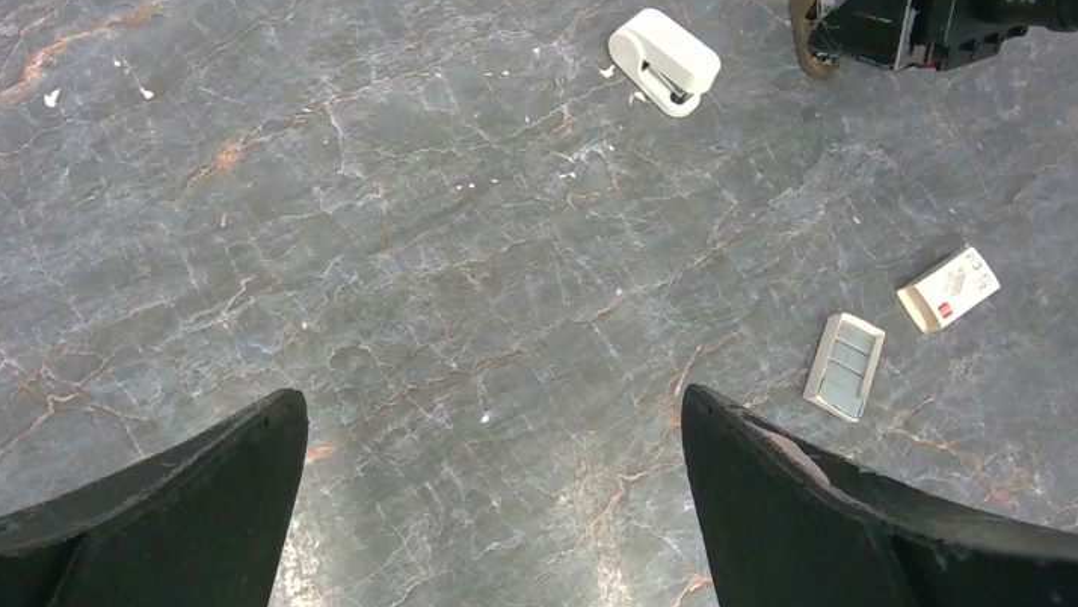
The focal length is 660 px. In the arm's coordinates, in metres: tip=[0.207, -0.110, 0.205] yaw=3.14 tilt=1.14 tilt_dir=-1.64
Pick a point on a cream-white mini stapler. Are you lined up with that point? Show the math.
Cream-white mini stapler: pixel (660, 55)
Going straight down, the gripper lands at: (439, 452)
Error right in the image ~ 0.123 m
Error up in the image ~ 0.223 m
Image right, in the arm's axes = (cos(yaw), sin(yaw)) = (cos(3.14), sin(3.14)) = (-1.000, 0.002)
Image up, in the arm's axes = (-sin(yaw), cos(yaw)) = (-0.002, -1.000)
Move = error right * image right + error up * image up = 0.123 * (-1.000, 0.002) + 0.223 * (-0.002, -1.000) = (-0.123, -0.223) m
Goal = tip + move = (0.207, -0.110) + (-0.123, -0.223) = (0.084, -0.333) m
Length of the move = sqrt((-0.123)**2 + (-0.223)**2) = 0.255 m
Lined up (within 0.02 m)? 0.255 >= 0.02, so no
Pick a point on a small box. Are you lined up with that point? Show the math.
Small box: pixel (957, 283)
Going straight down, the gripper lands at: (439, 452)
Error right in the image ~ 0.312 m
Error up in the image ~ 0.098 m
Image right, in the arm's axes = (cos(yaw), sin(yaw)) = (cos(3.14), sin(3.14)) = (-1.000, 0.002)
Image up, in the arm's axes = (-sin(yaw), cos(yaw)) = (-0.002, -1.000)
Move = error right * image right + error up * image up = 0.312 * (-1.000, 0.002) + 0.098 * (-0.002, -1.000) = (-0.312, -0.097) m
Goal = tip + move = (0.207, -0.110) + (-0.312, -0.097) = (-0.105, -0.207) m
Length of the move = sqrt((-0.312)**2 + (-0.097)**2) = 0.327 m
Lined up (within 0.02 m)? 0.327 >= 0.02, so no
